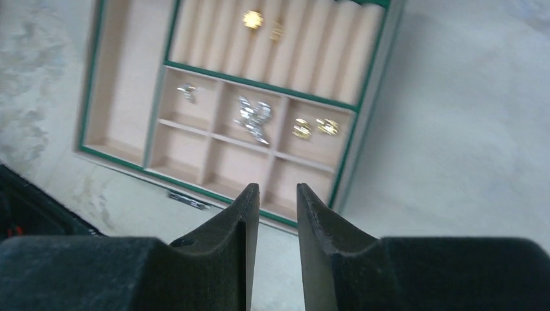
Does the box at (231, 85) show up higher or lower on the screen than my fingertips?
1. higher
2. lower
1
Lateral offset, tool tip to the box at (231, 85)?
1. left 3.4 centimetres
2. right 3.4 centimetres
1
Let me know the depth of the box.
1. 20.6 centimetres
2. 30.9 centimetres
1
